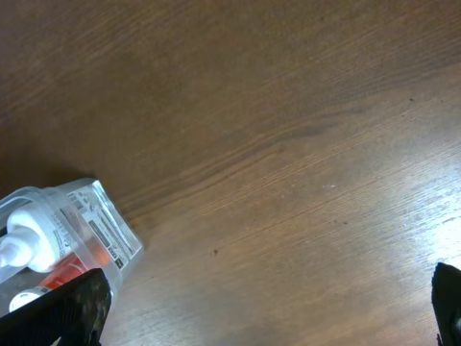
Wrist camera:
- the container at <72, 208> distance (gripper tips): 25.9 cm
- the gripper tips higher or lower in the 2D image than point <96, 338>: higher
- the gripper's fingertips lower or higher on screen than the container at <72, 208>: lower
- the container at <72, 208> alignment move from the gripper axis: left 17.4 cm / down 7.9 cm
